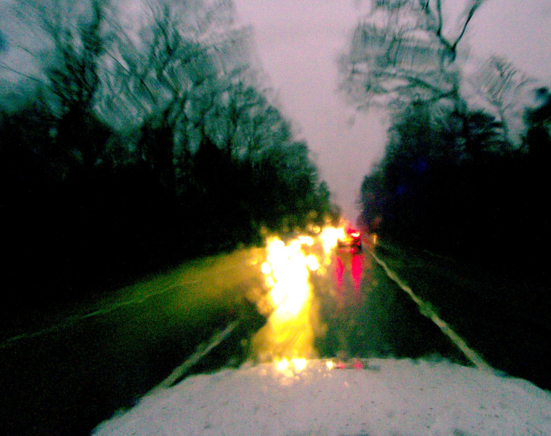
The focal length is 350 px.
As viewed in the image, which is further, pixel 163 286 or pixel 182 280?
pixel 182 280

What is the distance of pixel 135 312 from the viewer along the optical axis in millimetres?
7593

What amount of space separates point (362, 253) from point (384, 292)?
13590 millimetres

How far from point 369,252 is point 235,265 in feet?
28.2

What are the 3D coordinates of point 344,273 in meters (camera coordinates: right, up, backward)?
(4.33, -3.36, -20.93)

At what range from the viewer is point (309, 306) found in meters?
6.75

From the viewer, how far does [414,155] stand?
90.9 ft

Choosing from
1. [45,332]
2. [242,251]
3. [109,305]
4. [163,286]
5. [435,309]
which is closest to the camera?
[435,309]

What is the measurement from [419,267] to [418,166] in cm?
1845

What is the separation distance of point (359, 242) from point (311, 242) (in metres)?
3.59

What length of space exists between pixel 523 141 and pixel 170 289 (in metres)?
17.2

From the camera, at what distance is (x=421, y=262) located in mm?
14591

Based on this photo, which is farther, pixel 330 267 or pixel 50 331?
pixel 330 267

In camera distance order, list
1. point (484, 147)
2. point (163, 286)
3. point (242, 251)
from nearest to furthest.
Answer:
point (163, 286) < point (484, 147) < point (242, 251)

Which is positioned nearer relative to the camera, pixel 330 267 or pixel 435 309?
pixel 435 309

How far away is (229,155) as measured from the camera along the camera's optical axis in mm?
41479

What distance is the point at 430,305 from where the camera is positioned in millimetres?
6094

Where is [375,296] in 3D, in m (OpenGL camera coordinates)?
(2.18, -1.68, -7.21)

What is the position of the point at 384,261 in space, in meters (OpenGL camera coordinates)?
(4.70, -1.84, -14.31)

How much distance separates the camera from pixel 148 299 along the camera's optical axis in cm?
959

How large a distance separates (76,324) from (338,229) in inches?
628

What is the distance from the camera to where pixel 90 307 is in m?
8.86

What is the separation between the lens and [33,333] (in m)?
6.55
